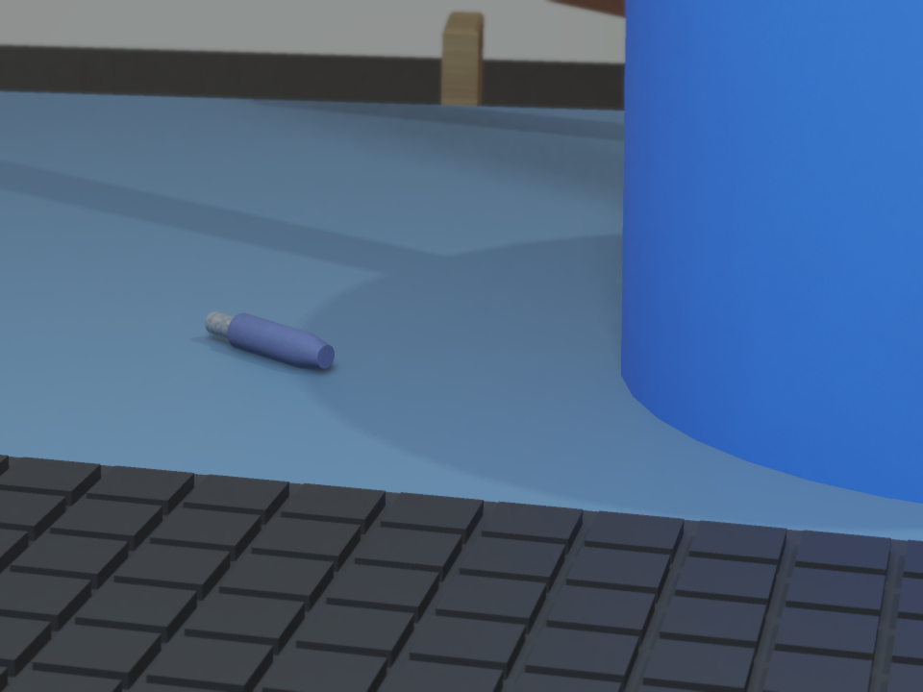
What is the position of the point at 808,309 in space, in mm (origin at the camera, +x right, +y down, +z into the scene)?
(73, -8, 534)

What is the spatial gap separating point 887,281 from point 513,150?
1.133 ft

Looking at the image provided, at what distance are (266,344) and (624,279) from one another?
0.288 feet

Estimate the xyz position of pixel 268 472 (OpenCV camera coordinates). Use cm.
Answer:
(-4.1, 2.7, 54.2)

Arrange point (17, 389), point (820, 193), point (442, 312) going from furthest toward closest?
point (442, 312) > point (17, 389) > point (820, 193)

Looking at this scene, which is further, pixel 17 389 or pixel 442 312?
pixel 442 312

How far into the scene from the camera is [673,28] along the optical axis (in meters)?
0.553

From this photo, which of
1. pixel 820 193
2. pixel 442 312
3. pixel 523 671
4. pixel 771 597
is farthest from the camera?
pixel 442 312

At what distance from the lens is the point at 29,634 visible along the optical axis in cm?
41.4

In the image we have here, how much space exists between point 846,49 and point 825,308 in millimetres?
55

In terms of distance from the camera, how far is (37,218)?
2.466 feet

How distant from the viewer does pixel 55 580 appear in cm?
43.7

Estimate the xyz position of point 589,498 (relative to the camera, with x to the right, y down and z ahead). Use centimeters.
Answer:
(2.7, 3.2, 53.1)

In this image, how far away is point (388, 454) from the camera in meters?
0.555

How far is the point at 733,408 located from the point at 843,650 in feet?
0.477

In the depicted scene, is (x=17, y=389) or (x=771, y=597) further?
(x=17, y=389)

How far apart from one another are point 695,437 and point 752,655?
15.9 cm

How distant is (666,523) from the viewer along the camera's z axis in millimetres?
469

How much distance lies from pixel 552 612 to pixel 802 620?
0.042 metres

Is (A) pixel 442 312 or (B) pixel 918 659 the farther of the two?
(A) pixel 442 312

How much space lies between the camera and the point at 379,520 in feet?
1.563

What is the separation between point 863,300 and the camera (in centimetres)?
52.6

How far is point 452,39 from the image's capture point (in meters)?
2.564
